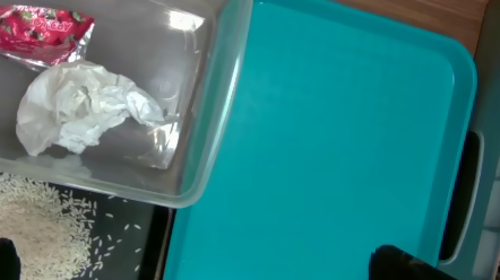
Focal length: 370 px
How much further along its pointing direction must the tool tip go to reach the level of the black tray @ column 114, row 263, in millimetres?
Approx. 198 mm.

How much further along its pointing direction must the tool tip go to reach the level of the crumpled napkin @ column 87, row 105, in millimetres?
Approx. 233 mm.

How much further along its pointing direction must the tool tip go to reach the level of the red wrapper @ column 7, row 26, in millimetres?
Approx. 248 mm.

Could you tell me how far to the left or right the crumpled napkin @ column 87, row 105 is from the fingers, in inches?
3.8 in to the left or so.

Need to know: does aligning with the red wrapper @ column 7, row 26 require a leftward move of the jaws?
yes

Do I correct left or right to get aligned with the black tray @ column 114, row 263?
Left, I think.

